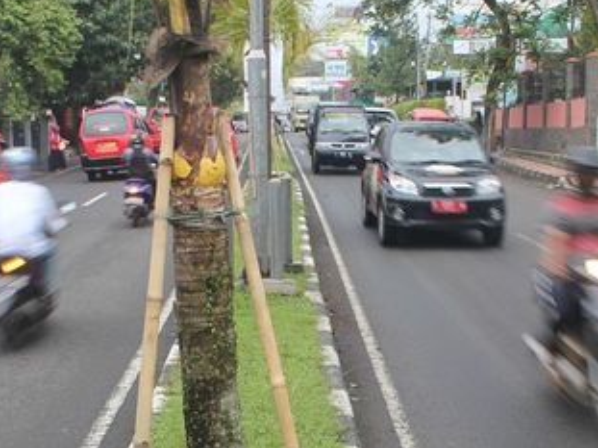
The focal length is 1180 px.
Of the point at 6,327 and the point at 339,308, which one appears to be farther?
the point at 339,308

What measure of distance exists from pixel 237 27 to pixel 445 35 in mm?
25334

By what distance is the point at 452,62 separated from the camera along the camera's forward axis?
57550mm

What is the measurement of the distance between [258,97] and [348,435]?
20.1 feet

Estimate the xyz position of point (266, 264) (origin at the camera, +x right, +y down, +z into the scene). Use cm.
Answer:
(-35, 44, 1260)

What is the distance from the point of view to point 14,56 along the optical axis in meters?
35.2

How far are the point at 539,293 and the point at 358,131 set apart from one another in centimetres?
2803

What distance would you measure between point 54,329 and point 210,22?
660cm

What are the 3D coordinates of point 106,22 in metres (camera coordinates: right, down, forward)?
(-6.77, -7.07, 41.66)

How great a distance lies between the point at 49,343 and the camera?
33.7 ft

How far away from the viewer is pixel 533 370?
9.09 m

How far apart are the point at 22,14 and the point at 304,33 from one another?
8.10m

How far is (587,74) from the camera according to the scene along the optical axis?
35993 mm

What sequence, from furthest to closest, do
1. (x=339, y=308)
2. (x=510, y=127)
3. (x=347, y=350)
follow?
1. (x=510, y=127)
2. (x=339, y=308)
3. (x=347, y=350)

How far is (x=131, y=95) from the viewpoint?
59.2 meters

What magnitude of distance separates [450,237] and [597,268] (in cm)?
1080

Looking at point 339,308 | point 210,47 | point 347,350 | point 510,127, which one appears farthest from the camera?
point 510,127

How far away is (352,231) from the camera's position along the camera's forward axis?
63.6ft

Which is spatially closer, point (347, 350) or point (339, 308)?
point (347, 350)

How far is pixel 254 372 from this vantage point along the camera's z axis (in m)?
8.29

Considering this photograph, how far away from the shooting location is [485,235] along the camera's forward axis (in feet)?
56.6

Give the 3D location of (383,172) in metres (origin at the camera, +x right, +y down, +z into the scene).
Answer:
(1.20, -0.73, 16.98)
